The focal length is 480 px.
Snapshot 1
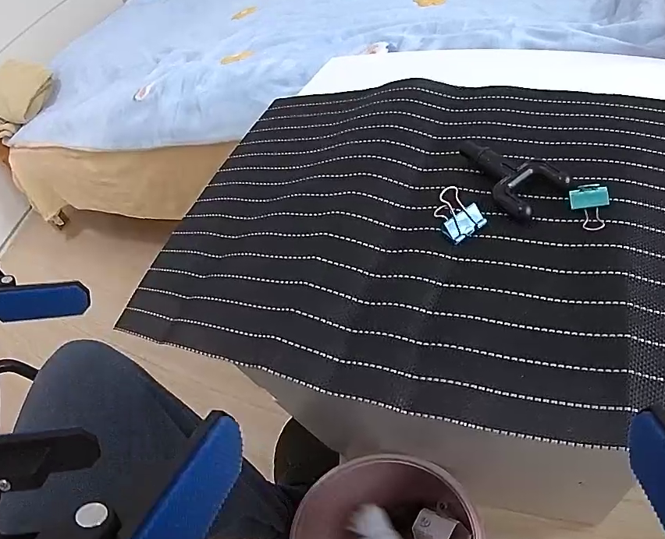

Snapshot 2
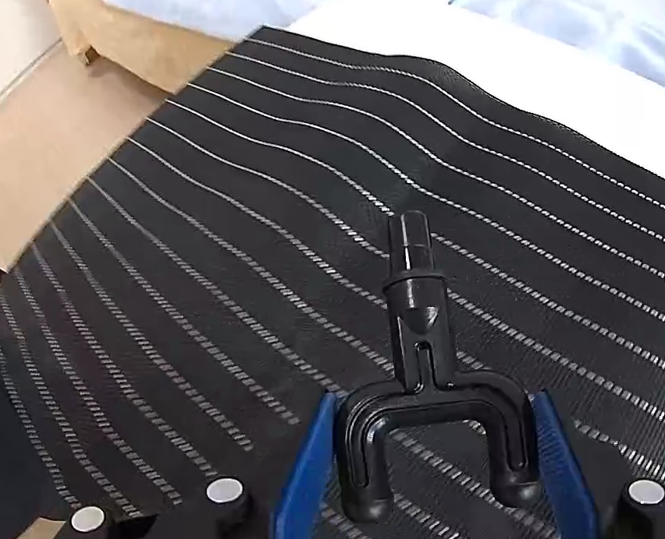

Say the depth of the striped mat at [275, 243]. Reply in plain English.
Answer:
In this image, the depth of the striped mat at [275, 243] is roughly 222 mm.
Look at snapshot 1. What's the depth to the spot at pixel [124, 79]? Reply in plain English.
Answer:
The distance from the camera to the spot at pixel [124, 79] is 1079 mm.
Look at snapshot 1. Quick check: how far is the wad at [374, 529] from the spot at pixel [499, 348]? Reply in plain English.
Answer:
The distance of the wad at [374, 529] from the spot at pixel [499, 348] is about 445 mm.
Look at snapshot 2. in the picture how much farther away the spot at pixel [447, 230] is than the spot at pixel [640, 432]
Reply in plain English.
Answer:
The offset in depth of the spot at pixel [447, 230] relative to the spot at pixel [640, 432] is 66 mm.
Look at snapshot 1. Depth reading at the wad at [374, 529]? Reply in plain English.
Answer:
The distance between the lens and the wad at [374, 529] is 562 mm.
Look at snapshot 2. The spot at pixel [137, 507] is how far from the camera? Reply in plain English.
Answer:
The estimated depth of the spot at pixel [137, 507] from the camera is 177 mm.
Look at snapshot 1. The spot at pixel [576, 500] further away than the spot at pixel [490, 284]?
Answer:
Yes
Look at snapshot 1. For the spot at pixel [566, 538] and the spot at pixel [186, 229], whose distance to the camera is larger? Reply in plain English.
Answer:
Of the spot at pixel [566, 538] and the spot at pixel [186, 229], the one farther from the camera is the spot at pixel [566, 538].
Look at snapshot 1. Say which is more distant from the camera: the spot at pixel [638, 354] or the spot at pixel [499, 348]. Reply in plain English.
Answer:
When the spot at pixel [638, 354] and the spot at pixel [499, 348] are compared by camera distance, the farther is the spot at pixel [499, 348].
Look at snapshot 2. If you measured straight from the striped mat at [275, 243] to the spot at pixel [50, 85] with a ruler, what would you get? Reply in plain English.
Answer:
The striped mat at [275, 243] and the spot at pixel [50, 85] are 1774 mm apart.
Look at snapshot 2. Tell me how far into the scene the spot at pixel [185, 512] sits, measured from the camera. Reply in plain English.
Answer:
The spot at pixel [185, 512] lies at roughly 75 mm from the camera.
